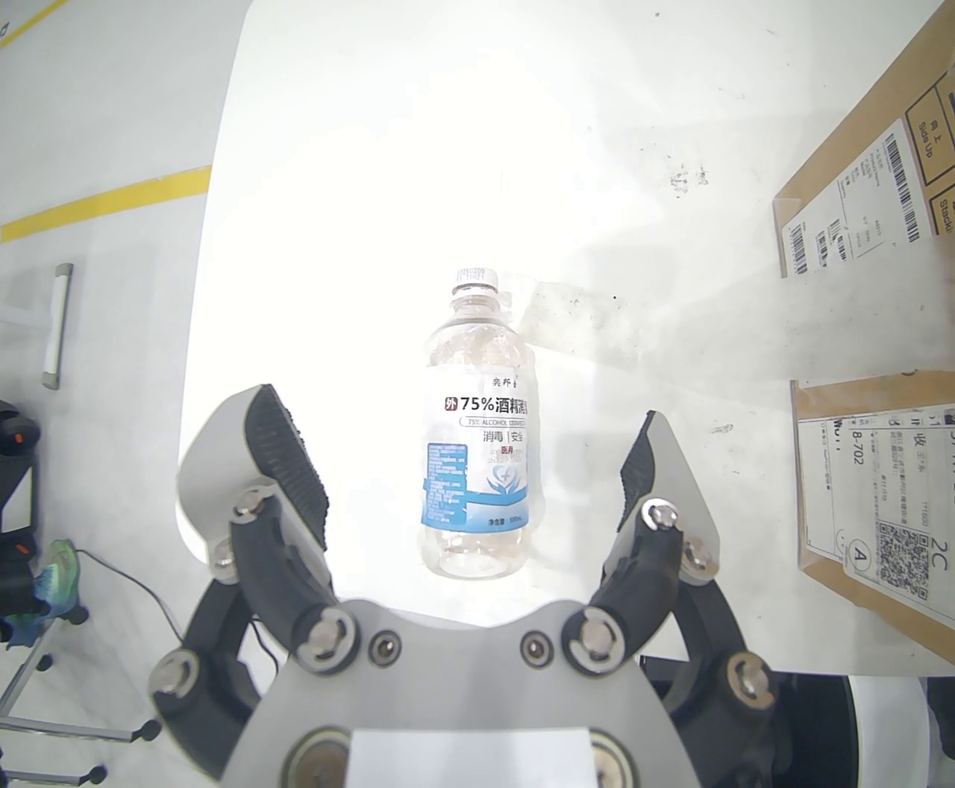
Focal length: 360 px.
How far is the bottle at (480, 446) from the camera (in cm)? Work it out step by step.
Real size ≈ 17.7 cm
Opposite edges: (479, 268), (482, 580)
Size in pixels = √((482 - 479)² + (580 - 268)²) = 312 px
Distance from the camera = focal length × real size / size in pixels = 360 × 17.7 / 312 = 20.4 cm
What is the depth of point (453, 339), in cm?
20.0
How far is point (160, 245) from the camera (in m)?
1.122
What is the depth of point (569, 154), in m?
0.248
